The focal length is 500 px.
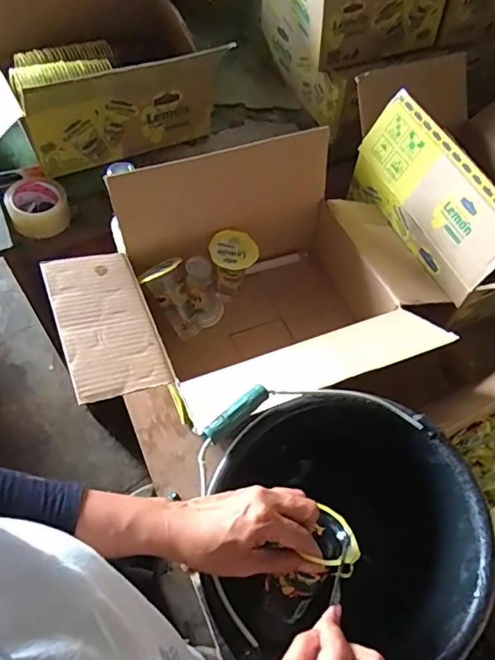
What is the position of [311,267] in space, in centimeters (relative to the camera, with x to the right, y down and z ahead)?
(10.9, -10.7, 85.9)

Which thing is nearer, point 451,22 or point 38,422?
point 451,22

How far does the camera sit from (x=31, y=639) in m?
0.212

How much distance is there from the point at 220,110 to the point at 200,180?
39.0cm

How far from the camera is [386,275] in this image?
742mm

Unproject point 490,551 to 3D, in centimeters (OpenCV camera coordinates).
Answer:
(22.8, 20.8, 47.0)

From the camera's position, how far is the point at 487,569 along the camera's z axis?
1.516ft

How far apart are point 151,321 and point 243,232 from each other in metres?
0.207

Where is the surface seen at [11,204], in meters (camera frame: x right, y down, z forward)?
(-0.394, -0.209, 0.836)

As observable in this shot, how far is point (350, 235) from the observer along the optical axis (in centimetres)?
77.4

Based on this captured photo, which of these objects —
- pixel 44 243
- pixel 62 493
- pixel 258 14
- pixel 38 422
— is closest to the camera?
pixel 62 493

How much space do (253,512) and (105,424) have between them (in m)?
1.106

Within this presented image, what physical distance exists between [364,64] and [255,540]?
89.2cm

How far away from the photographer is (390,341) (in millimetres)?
702

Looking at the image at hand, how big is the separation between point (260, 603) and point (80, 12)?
3.354 feet

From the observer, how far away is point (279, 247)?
87.1cm

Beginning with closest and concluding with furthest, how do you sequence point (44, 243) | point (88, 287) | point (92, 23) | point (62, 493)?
point (62, 493), point (88, 287), point (44, 243), point (92, 23)

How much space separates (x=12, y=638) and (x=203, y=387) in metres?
0.420

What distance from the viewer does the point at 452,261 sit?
74.8 centimetres

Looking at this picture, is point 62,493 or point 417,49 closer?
point 62,493

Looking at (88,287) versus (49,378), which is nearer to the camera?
(88,287)

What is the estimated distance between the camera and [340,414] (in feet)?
1.829

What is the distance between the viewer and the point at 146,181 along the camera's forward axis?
0.687 meters
